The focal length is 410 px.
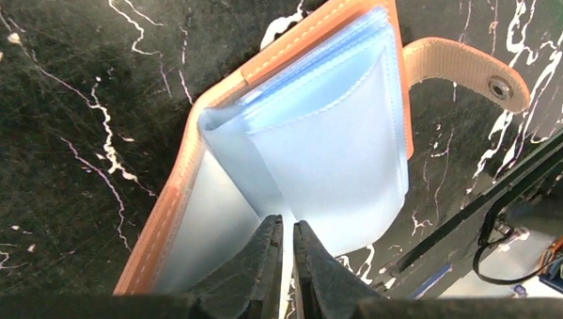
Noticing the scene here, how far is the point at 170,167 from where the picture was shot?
0.127 meters

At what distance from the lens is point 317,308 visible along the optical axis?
0.070 m

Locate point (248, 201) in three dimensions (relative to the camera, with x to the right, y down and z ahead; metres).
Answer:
(-0.010, 0.014, 0.131)

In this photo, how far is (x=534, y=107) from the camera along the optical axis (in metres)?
0.284

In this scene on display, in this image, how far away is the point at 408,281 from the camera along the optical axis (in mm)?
344

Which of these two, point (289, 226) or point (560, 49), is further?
point (560, 49)

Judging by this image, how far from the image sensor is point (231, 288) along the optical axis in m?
0.083

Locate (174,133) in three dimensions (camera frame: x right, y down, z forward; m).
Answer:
(-0.032, -0.008, 0.122)

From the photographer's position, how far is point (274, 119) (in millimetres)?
113

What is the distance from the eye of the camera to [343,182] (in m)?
0.143

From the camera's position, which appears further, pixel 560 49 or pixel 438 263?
pixel 438 263

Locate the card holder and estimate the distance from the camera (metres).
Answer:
[315, 136], 0.123 metres

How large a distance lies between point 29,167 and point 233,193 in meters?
0.053

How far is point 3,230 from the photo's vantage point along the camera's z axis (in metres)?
0.106

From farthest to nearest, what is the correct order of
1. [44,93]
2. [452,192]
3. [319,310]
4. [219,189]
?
[452,192]
[219,189]
[44,93]
[319,310]

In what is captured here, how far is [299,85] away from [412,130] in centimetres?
10.8

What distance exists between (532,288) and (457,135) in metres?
0.736

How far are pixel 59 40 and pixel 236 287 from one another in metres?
0.066
